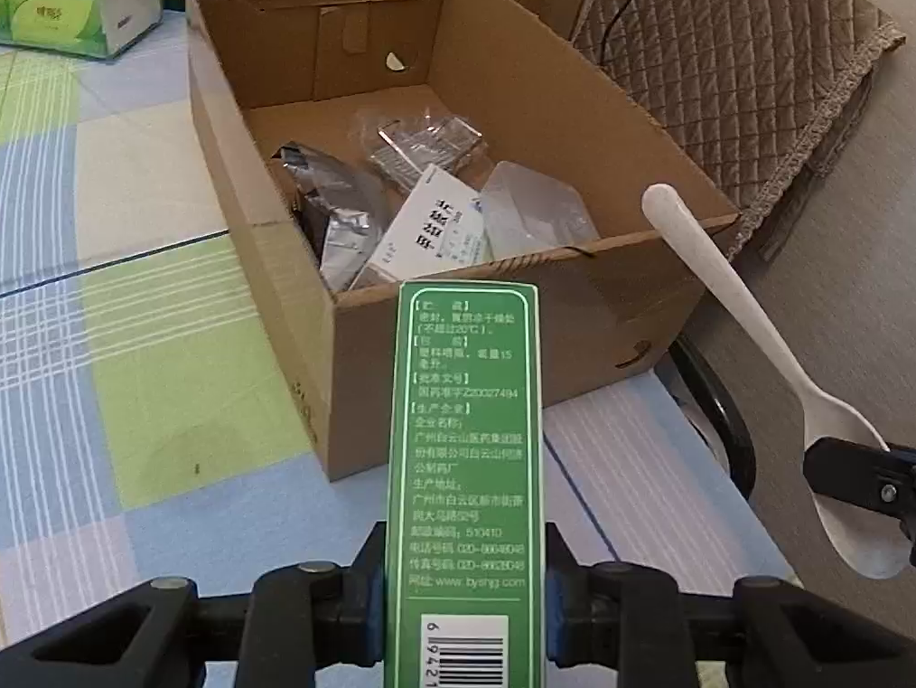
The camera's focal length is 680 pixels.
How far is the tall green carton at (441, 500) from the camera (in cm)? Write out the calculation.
Actual size ≈ 2.9 cm
Edges: (387, 500), (542, 501)
Size in the image = √((542 - 387)² + (501 - 500)²) = 155 px
Depth = focal length · actual size / size in the image = 680 · 2.9 / 155 = 12.7 cm
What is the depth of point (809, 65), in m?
0.621
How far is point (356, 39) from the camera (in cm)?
48.4
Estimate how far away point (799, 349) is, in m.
0.849
